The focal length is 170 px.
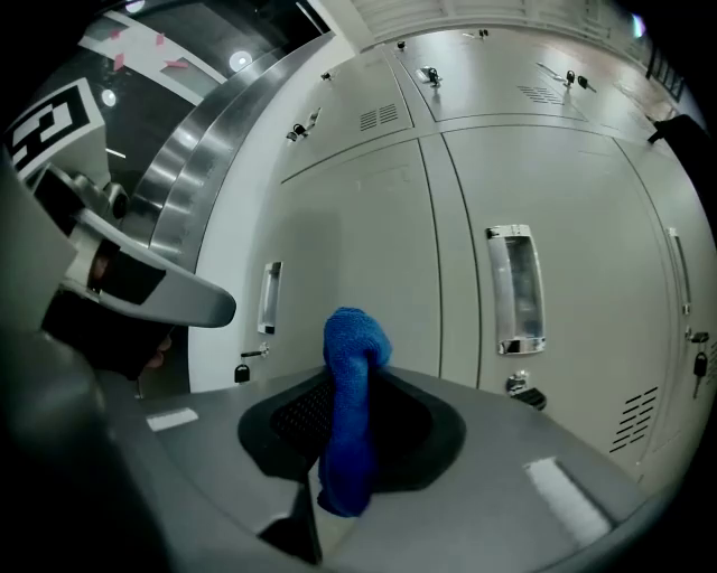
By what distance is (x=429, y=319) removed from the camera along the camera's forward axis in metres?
0.132

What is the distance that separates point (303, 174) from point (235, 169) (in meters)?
0.146

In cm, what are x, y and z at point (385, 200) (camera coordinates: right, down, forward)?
(3.0, -9.2, 17.3)

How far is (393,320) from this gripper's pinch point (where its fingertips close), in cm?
5.8

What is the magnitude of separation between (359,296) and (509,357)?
0.140 metres

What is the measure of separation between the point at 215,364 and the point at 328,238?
0.284m

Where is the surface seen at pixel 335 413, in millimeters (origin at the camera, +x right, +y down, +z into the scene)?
(-13, 73, 82)

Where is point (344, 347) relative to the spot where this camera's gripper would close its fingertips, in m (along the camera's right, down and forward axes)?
(-0.001, -0.018, -0.015)

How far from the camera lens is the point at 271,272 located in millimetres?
243

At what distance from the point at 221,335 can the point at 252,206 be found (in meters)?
0.260

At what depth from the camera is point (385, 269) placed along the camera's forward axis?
0.158 metres

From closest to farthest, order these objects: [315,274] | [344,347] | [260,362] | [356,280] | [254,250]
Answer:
[344,347]
[356,280]
[315,274]
[260,362]
[254,250]

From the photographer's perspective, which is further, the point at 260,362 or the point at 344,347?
the point at 260,362

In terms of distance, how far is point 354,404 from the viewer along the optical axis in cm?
8.1

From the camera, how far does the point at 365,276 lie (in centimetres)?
16.7

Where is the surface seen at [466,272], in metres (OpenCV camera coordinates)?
(0.088, -0.010, 0.125)

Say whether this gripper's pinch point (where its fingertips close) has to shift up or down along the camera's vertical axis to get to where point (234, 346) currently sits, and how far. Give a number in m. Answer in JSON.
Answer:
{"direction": "down", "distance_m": 0.061}

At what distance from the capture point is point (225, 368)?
0.775 feet

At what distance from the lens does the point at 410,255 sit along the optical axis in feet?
0.492

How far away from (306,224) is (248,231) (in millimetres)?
166

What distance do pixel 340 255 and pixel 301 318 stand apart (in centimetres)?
8.8

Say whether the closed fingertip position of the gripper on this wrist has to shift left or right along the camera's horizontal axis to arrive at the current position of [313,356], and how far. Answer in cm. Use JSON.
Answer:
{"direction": "left", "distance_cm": 4.4}

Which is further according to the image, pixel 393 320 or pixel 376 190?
pixel 376 190

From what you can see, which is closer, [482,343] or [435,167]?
[482,343]

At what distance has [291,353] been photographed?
19.4 centimetres

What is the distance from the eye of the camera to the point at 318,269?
0.198 metres

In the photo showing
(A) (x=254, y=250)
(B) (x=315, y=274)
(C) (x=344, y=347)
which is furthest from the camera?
(A) (x=254, y=250)
